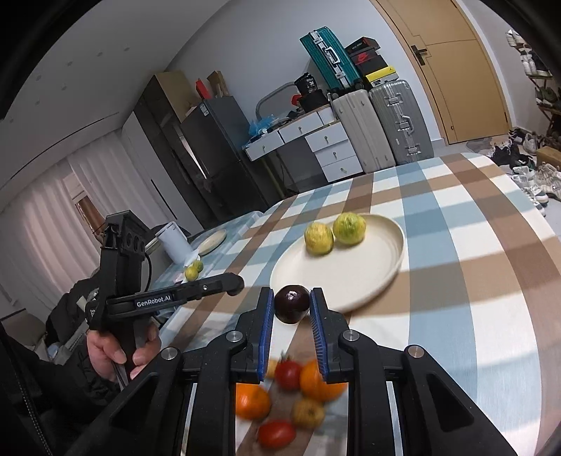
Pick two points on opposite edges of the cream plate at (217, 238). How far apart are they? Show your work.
True size ≈ 17.9 cm
Opposite edges: (198, 253), (226, 231)
Size in the image = √((226 − 198)² + (253 − 231)²) = 36 px
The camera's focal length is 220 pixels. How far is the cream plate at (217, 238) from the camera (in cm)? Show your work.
Distance = focal length × true size ÷ size in the image = 220 × 17.9 ÷ 36 = 109.4 cm
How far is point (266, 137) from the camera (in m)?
1.84
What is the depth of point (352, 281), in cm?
26.4
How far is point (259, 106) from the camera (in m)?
2.07
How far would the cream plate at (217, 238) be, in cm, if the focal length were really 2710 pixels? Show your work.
Distance = focal length × true size ÷ size in the image = 2710 × 17.9 ÷ 36 = 1347.5 cm
